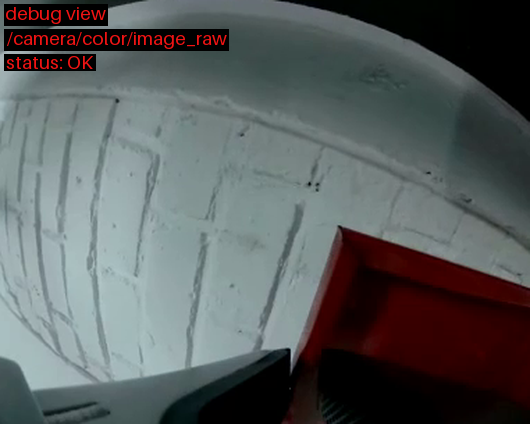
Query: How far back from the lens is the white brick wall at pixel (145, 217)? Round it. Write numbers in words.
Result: seven inches
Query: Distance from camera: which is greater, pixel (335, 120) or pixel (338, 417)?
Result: pixel (335, 120)
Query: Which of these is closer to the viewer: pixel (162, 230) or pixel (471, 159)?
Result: pixel (471, 159)
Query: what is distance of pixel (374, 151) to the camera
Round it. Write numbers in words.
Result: five inches
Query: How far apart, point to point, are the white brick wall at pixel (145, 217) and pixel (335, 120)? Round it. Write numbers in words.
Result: seven inches
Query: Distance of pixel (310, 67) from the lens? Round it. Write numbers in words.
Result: five inches
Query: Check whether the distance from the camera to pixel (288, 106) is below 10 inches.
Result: yes
